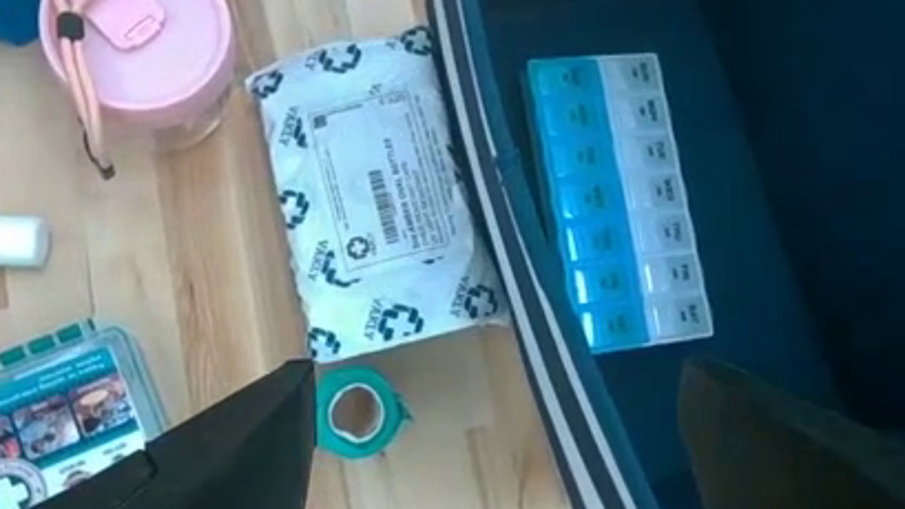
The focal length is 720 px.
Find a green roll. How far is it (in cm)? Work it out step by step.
Position in the image: (357, 412)
Endpoints: (363, 366), (363, 456)
Span in the image = 456 - 366 = 90 px
Real span ≈ 4.7 cm
Depth = focal length * real span / span in the image = 720 * 4.7 / 90 = 37.6 cm
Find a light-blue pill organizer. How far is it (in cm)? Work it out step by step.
Position in the image: (620, 195)
Endpoints: (587, 55), (648, 345)
Span in the image = sqrt((648 - 587)^2 + (345 - 55)^2) = 296 px
Real span ≈ 18.6 cm
Depth = focal length * real span / span in the image = 720 * 18.6 / 296 = 45.2 cm
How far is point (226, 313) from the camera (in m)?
0.421
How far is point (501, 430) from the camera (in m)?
0.446
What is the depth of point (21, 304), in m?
0.397
